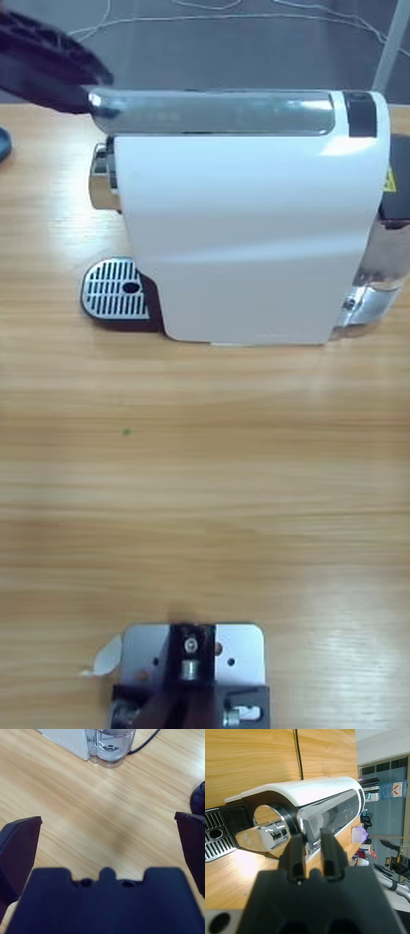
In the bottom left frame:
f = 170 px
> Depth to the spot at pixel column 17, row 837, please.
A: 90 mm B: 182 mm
A
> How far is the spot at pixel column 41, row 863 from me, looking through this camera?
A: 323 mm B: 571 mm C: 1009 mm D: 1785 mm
A
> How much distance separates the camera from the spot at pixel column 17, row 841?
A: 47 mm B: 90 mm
B
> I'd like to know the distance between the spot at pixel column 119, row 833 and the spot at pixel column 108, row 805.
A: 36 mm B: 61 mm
B
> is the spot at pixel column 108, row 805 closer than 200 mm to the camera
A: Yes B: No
B
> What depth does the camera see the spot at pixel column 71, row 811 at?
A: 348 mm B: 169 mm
A
